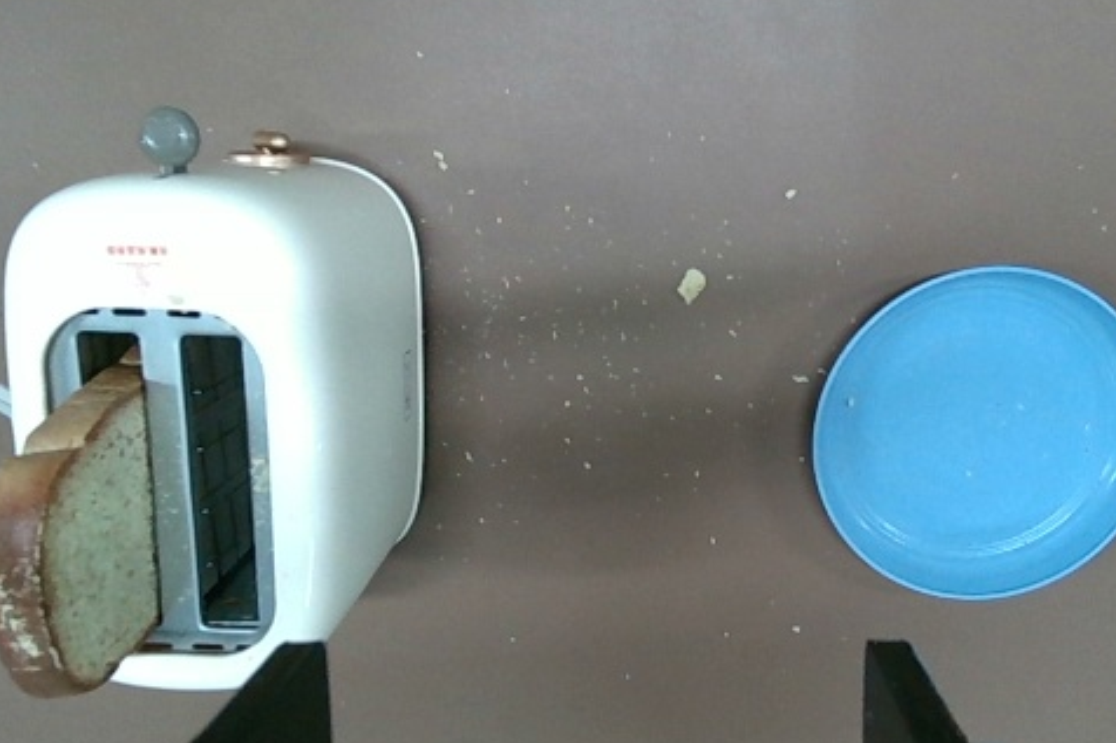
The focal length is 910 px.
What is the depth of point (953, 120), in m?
0.500
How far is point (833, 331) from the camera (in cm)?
52.4
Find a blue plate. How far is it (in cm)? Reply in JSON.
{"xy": [985, 432], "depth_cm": 53.2}
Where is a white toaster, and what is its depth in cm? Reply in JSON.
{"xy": [334, 355], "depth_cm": 38.3}
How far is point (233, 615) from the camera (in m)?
0.393
